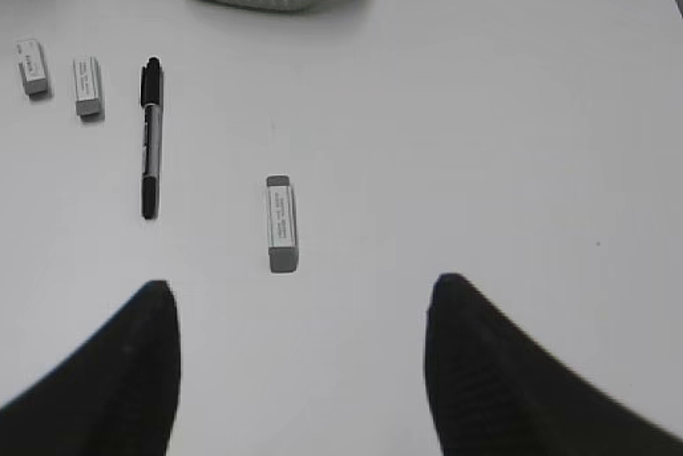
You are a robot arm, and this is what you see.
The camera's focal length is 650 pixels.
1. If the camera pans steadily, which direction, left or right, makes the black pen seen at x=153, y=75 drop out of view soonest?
right
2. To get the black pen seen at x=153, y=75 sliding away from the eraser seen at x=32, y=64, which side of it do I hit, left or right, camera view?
left
